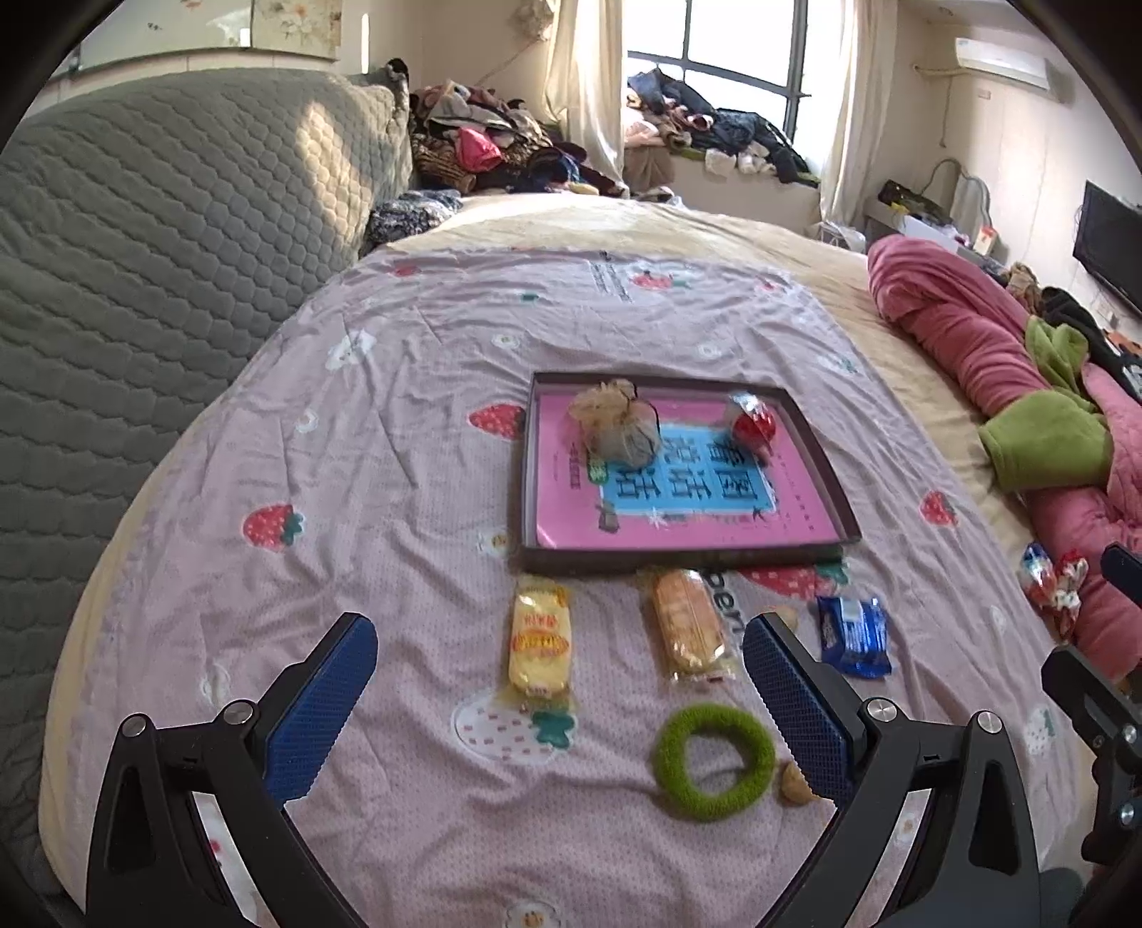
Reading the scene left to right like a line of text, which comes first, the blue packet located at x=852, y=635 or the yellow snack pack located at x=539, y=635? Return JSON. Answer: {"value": "the yellow snack pack"}
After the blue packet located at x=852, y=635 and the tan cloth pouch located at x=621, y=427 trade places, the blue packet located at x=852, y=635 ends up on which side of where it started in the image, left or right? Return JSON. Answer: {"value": "left"}
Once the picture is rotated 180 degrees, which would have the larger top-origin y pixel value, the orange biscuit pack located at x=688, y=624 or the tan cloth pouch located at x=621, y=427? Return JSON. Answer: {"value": "the tan cloth pouch"}
